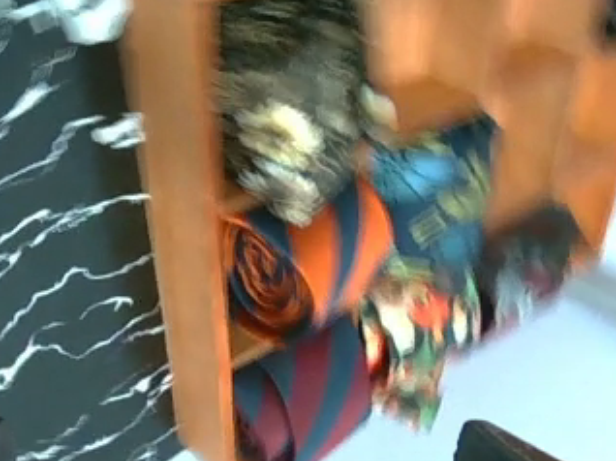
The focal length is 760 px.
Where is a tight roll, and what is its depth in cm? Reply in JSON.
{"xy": [305, 396], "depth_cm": 37.3}
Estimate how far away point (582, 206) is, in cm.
52.5
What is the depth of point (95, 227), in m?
0.33
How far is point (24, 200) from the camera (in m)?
0.31
